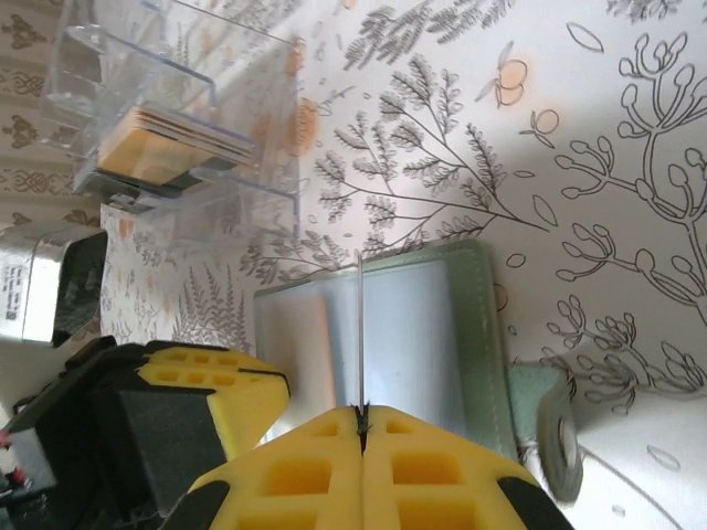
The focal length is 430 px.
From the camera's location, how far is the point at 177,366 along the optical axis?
19.1cm

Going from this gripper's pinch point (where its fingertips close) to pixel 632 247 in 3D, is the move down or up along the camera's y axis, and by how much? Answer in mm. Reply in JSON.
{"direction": "up", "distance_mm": 40}

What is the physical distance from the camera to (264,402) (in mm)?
190

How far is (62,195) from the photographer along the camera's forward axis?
65.9 cm

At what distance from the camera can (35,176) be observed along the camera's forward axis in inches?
25.03

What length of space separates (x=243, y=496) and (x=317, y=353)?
0.14 metres

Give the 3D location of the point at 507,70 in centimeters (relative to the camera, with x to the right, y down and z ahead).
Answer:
(4.7, -6.1, 13.4)

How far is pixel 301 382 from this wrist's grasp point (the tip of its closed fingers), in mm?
124

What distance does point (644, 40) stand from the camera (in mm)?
105

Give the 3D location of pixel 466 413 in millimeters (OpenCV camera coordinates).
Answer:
(36, 49, 141)

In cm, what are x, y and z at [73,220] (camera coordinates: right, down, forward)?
(-44.5, -7.0, 67.1)

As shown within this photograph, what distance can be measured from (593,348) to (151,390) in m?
0.16

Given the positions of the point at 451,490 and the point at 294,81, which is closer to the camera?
the point at 451,490

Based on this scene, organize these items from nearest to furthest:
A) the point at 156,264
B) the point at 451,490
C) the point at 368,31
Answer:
the point at 451,490 < the point at 368,31 < the point at 156,264

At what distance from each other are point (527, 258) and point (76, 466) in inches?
6.94

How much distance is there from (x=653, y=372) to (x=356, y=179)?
0.424 feet

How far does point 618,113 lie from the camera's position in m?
0.11

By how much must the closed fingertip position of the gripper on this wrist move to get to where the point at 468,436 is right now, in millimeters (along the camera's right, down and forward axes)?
(35, 21, 47)

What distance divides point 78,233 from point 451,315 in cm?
14.9

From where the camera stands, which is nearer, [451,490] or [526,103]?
[451,490]

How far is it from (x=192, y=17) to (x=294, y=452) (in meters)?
0.37

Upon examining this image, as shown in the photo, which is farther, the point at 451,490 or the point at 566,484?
the point at 566,484

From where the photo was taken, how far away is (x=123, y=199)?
30.1 centimetres

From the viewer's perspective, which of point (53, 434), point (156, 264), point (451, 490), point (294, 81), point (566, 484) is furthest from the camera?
point (156, 264)

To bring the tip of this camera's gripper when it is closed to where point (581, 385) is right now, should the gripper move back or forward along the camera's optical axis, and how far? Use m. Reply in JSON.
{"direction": "forward", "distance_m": 0.025}

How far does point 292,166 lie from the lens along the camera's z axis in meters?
0.23

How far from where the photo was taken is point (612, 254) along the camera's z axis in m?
0.11
